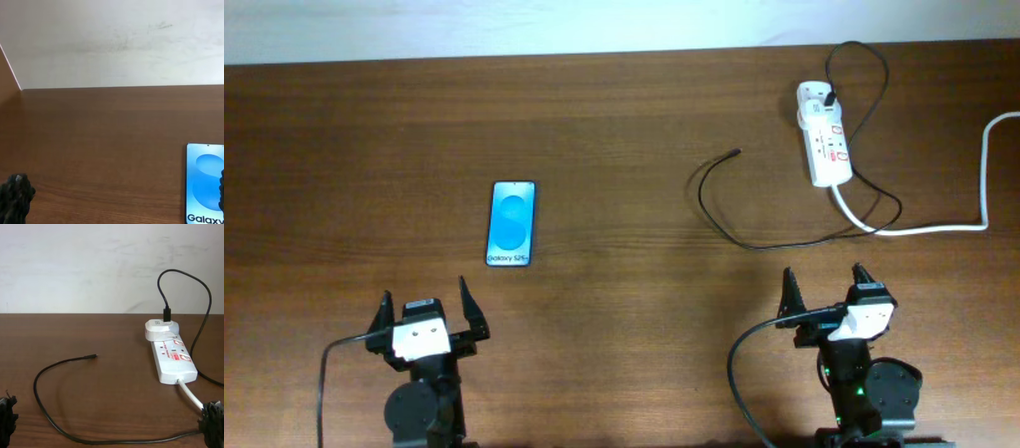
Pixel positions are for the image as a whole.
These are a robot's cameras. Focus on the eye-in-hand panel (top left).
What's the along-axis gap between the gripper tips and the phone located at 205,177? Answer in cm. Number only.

15.1

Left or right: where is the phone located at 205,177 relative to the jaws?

right

